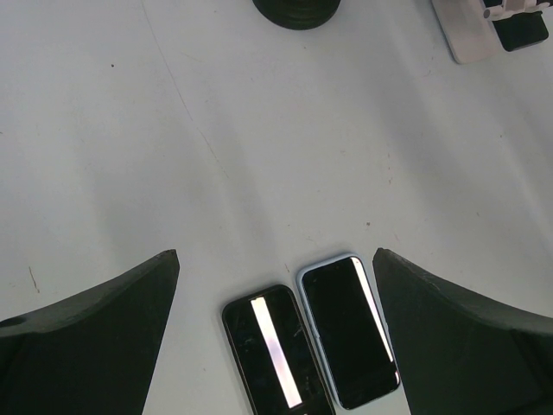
Q: Of pixel (x=65, y=401) and pixel (x=266, y=89), is the latter farther from the camera?
A: Yes.
Q: Guess how far pixel (x=257, y=283) is from the lens. (Unit: millimetres) No need to be exact.
A: In camera coordinates, pixel (x=257, y=283) has a depth of 346 mm.
Q: dist pixel (x=257, y=283) to pixel (x=361, y=386)? (Unit: millimetres) No need to be exact.
A: The straight-line distance between pixel (x=257, y=283) and pixel (x=361, y=386) is 150 mm.
Q: What's the as-the-crow-flies distance from pixel (x=425, y=239) to pixel (x=40, y=95)? (Unit: millimetres) No need to be exact.
A: The distance from pixel (x=425, y=239) to pixel (x=40, y=95) is 436 mm.
Q: How far from the camera would you say pixel (x=40, y=95) is? (Unit: millimetres) No need to be exact.
A: Pixel (x=40, y=95) is at a depth of 331 mm.
